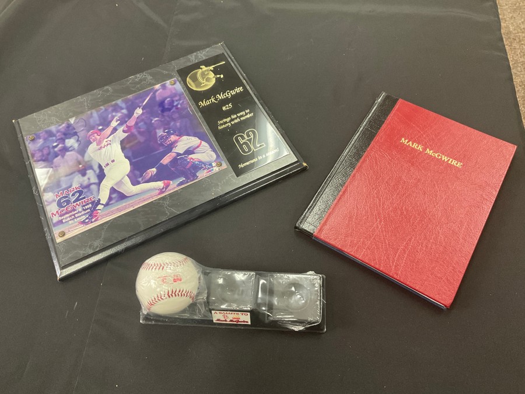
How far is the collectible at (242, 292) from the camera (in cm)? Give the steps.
Endpoints: (136, 288), (325, 297)
Real size ≈ 22.8 cm
Size in the image = sqrt((325 - 136)^2 + (297 - 288)^2) = 189 px
Focal length ≈ 440 px
Distance = focal length * real size / size in the image = 440 * 22.8 / 189 = 53.1 cm
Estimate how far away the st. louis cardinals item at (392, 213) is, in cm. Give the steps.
Endpoints: (446, 117), (371, 269)
Real size ≈ 24.3 cm
Size in the image = sqrt((446 - 371)^2 + (269 - 117)^2) = 169 px
Distance = focal length * real size / size in the image = 440 * 24.3 / 169 = 63.3 cm
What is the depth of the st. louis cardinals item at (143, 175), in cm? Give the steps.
Endpoints: (36, 204), (263, 103)
Real size ≈ 38.8 cm
Size in the image = sqrt((263 - 36)^2 + (204 - 103)^2) = 248 px
Distance = focal length * real size / size in the image = 440 * 38.8 / 248 = 68.8 cm
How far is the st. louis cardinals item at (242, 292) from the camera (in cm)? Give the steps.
Endpoints: (135, 288), (325, 298)
Real size ≈ 22.9 cm
Size in the image = sqrt((325 - 135)^2 + (298 - 288)^2) = 190 px
Distance = focal length * real size / size in the image = 440 * 22.9 / 190 = 53.0 cm
